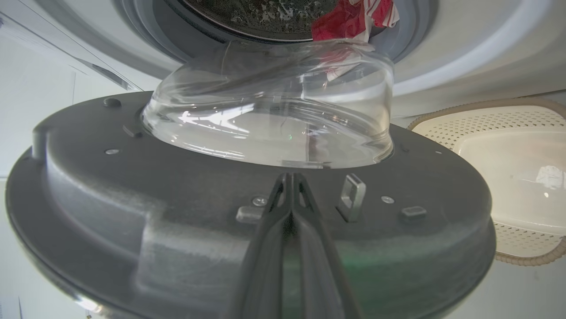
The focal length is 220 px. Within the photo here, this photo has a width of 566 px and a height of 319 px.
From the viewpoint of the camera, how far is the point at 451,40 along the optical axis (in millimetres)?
236

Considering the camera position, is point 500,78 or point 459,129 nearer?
point 500,78

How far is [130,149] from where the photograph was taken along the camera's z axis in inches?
6.44

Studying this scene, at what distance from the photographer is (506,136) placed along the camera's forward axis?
0.401 m

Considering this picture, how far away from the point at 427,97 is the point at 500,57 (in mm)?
155

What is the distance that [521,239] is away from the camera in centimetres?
37.2

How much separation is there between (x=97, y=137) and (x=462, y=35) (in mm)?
358

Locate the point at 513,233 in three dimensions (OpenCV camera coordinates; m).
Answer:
(0.424, 0.107, 0.386)

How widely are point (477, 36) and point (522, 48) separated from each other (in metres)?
0.041

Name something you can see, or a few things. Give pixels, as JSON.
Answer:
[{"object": "washing machine door", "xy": [132, 186]}, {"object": "latch hook", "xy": [351, 195]}, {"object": "glass bowl", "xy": [270, 115]}, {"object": "clothes", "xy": [342, 20]}]

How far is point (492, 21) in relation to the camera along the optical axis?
19.1cm

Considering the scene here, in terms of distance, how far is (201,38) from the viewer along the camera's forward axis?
0.322 metres

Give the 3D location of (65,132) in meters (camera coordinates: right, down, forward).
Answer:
(-0.171, -0.034, 0.166)

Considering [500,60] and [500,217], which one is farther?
[500,217]

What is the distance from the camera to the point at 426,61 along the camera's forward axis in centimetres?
29.3

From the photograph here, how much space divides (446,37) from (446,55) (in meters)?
0.041

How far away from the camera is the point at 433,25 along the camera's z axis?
0.720ft

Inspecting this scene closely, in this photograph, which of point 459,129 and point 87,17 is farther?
point 459,129
